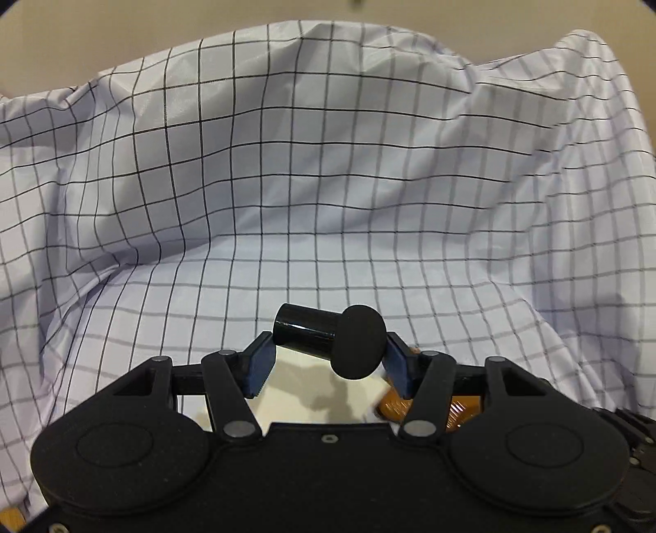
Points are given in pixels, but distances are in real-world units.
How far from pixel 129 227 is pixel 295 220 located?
19.6 centimetres

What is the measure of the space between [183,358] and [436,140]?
1.128 feet

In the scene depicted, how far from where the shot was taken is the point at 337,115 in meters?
0.290

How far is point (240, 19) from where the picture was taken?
0.226 metres

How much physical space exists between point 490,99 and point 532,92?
58mm

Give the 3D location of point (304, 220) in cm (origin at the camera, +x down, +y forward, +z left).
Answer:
(-5.7, 36.5, 3.3)

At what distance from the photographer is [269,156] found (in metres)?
0.310

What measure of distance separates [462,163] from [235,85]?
0.835 ft

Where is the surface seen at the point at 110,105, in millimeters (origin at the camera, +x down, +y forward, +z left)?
(-168, 222, 229)

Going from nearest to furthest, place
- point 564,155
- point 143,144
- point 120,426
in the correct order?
point 120,426 → point 143,144 → point 564,155

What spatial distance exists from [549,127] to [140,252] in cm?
51.8

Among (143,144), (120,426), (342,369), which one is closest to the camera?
(120,426)

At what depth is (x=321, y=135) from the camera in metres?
0.303

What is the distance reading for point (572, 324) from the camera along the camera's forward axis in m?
0.292

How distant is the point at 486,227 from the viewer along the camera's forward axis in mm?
362

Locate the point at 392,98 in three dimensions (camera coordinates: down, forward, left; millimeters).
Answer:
(-179, 285, -65)

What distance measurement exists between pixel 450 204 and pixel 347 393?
25.3cm

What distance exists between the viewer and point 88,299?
27.6 cm

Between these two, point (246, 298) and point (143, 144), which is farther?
point (246, 298)

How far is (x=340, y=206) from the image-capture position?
35.5 centimetres

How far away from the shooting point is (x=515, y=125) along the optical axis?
0.909ft

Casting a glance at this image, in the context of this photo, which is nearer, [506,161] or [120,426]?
[120,426]
